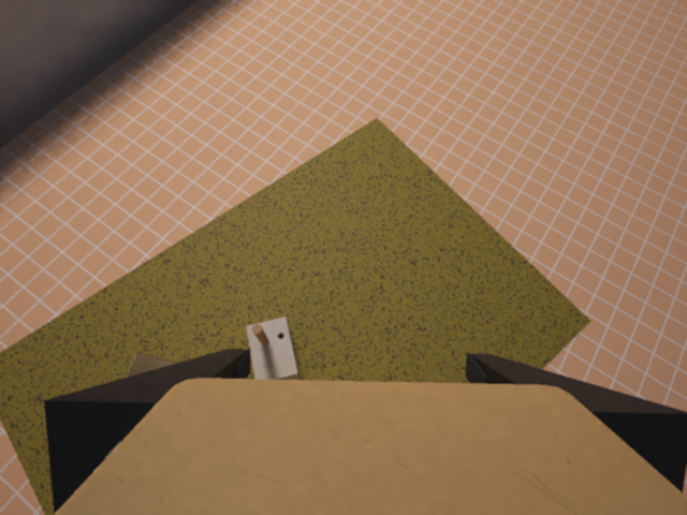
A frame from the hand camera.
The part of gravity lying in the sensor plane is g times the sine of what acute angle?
roughly 24 deg
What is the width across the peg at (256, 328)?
roughly 1 centimetre
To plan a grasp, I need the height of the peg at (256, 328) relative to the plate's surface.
roughly 6 centimetres
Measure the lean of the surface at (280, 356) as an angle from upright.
roughly 90 deg
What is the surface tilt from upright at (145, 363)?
roughly 90 deg
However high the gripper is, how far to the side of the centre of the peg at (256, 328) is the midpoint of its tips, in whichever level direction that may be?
roughly 10 centimetres
